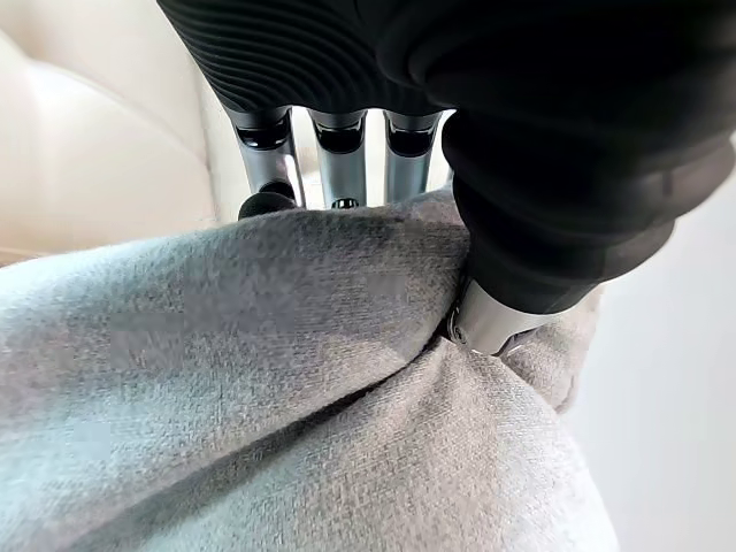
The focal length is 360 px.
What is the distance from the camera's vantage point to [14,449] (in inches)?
2.61

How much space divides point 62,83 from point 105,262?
427 mm

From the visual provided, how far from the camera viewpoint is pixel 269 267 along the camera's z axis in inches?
2.88

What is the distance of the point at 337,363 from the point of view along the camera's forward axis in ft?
0.24

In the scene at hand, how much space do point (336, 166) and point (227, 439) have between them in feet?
0.35

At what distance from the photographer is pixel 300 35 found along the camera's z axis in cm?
6.6

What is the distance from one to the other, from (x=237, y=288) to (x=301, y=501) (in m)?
0.04

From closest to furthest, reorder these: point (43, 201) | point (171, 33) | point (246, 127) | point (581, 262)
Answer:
point (581, 262) < point (246, 127) < point (43, 201) < point (171, 33)

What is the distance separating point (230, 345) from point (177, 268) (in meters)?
0.02

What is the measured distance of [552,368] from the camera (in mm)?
97

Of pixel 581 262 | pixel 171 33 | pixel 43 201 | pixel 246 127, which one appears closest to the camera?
pixel 581 262

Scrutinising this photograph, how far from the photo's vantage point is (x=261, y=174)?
0.13 m

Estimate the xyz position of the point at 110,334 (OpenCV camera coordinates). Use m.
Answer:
(-0.052, 0.008, 0.070)

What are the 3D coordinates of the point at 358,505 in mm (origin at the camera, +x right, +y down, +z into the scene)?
(-4, 41, 69)

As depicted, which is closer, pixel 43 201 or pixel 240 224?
pixel 240 224

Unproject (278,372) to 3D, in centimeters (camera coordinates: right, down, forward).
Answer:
(-2.0, 1.5, 7.1)

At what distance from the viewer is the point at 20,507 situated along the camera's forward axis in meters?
0.06

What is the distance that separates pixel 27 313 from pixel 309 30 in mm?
77

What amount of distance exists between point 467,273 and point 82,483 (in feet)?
0.28

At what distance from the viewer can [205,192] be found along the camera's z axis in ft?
1.83

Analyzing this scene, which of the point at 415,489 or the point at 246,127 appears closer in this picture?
the point at 415,489

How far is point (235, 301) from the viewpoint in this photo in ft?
0.24

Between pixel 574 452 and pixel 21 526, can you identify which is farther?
pixel 574 452
